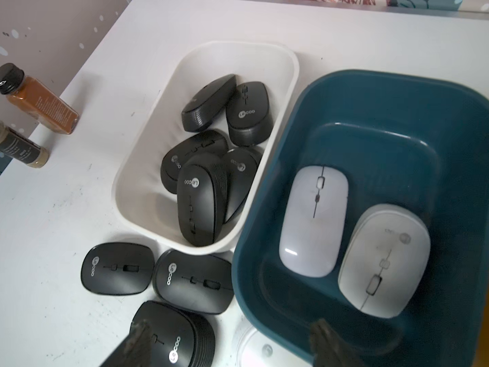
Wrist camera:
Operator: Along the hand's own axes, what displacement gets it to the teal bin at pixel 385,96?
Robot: Right 0.15 metres, up 0.07 metres, forward 0.19 metres.
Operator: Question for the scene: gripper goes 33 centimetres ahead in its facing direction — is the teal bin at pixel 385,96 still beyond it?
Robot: Nope.
